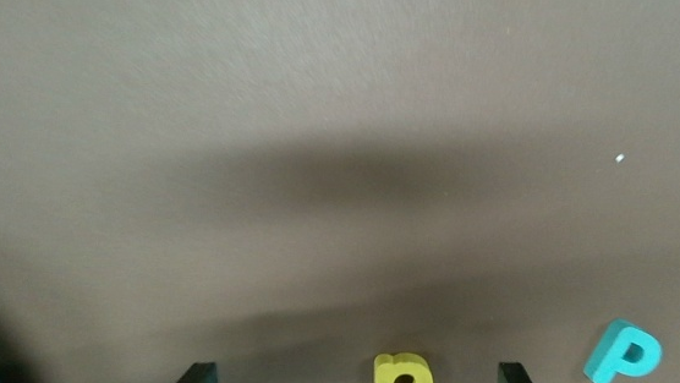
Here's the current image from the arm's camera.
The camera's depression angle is 79 deg.
